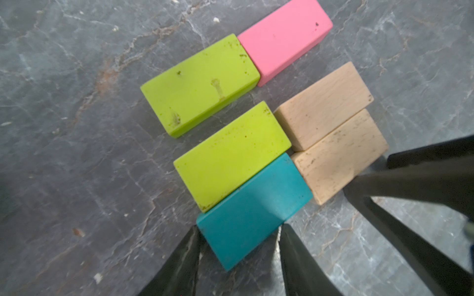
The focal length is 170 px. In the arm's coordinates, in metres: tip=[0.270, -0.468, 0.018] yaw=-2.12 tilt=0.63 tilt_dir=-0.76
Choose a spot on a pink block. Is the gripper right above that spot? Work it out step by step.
Pink block: pixel (284, 38)
Where the gripper would land: (239, 237)
Error right in the image ≈ 0.027 m
Error up in the image ≈ 0.111 m
Image right, in the arm's axes = (cos(yaw), sin(yaw)) = (cos(-2.12), sin(-2.12)) = (-0.522, -0.853)
Image up, in the arm's axes = (-sin(yaw), cos(yaw)) = (0.853, -0.522)
Move = error right × image right + error up × image up = 0.027 × (-0.522, -0.853) + 0.111 × (0.853, -0.522) = (0.081, -0.081) m
Target = tip + move = (0.270, -0.468) + (0.081, -0.081) = (0.351, -0.549) m
Distance to move = √(0.081² + (-0.081)²) = 0.115 m
Lined up (within 0.02 m)? 0.115 ≥ 0.02, so no
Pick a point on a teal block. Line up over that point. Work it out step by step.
Teal block: pixel (254, 212)
Where the gripper would land: (239, 237)
Error right in the image ≈ 0.007 m
Error up in the image ≈ 0.015 m
Image right, in the arm's axes = (cos(yaw), sin(yaw)) = (cos(-2.12), sin(-2.12)) = (-0.522, -0.853)
Image up, in the arm's axes = (-sin(yaw), cos(yaw)) = (0.853, -0.522)
Move = error right × image right + error up × image up = 0.007 × (-0.522, -0.853) + 0.015 × (0.853, -0.522) = (0.009, -0.014) m
Target = tip + move = (0.270, -0.468) + (0.009, -0.014) = (0.279, -0.482) m
Distance to move = √(0.009² + (-0.014)²) = 0.017 m
Lined up to begin with (within 0.02 m)? 0.017 < 0.02, so yes
